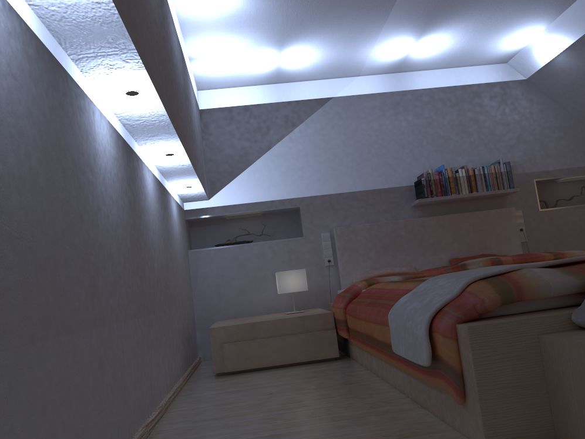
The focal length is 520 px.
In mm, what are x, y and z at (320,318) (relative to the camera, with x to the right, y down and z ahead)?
(196, 684, 3590)

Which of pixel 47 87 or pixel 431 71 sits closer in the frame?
pixel 47 87

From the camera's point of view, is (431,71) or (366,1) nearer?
(366,1)

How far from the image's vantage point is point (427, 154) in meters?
4.80

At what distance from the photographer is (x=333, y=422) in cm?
200

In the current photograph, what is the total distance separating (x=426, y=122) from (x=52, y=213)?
402 centimetres

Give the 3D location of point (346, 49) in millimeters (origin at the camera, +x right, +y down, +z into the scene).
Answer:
(438, -1383, 4251)

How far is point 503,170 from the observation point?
4.62 meters

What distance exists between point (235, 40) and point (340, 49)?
891mm

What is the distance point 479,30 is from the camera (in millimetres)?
4213

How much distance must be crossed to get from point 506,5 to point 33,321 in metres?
3.87

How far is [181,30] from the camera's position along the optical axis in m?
3.62

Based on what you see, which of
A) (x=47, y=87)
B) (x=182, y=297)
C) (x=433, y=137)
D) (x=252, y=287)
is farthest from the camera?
(x=433, y=137)

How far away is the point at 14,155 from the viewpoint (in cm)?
121

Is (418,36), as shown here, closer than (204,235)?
Yes

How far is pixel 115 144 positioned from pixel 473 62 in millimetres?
3748

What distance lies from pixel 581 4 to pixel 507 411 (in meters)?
3.57

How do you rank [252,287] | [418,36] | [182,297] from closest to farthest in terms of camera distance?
[182,297], [418,36], [252,287]

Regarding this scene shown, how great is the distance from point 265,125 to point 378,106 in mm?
1066

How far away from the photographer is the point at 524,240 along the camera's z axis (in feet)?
15.5

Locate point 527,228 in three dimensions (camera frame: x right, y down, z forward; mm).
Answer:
(2153, 81, 4774)

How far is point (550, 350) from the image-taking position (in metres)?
1.51

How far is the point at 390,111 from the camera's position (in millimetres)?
4824
